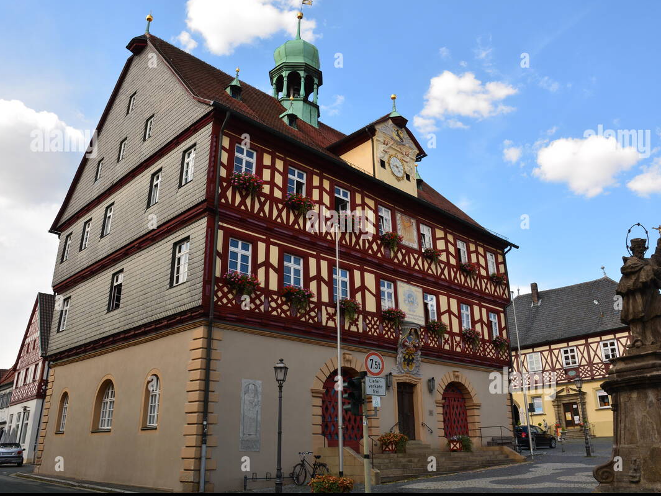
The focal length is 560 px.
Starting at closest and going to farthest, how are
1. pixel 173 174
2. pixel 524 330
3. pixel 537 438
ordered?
pixel 173 174 → pixel 537 438 → pixel 524 330

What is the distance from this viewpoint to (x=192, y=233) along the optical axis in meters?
17.5

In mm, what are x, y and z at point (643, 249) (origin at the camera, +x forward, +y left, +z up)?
(10857, -6085, -24)

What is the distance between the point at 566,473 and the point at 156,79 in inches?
803

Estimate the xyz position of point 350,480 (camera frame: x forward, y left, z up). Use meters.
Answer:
(13.52, -0.49, -5.59)

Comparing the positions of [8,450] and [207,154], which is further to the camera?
[8,450]

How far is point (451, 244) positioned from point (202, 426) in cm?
1624

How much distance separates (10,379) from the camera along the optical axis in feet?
170

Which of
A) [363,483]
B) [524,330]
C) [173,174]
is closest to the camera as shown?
[363,483]

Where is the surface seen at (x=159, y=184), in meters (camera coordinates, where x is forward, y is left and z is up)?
(20.32, 6.11, 2.27)

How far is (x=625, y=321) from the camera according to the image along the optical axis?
10498mm

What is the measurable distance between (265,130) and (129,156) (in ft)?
23.6

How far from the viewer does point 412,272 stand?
24159 mm

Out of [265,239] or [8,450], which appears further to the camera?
[8,450]

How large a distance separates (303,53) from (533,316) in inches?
1254

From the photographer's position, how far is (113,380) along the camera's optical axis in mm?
19706

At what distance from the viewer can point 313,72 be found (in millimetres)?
29386

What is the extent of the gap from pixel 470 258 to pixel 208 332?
1653 cm

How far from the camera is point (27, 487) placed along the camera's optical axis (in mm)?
16131

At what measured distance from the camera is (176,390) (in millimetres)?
16283

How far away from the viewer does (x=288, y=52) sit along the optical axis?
29304 millimetres

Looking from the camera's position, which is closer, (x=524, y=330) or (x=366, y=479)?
(x=366, y=479)

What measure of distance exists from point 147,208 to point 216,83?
19.2 ft
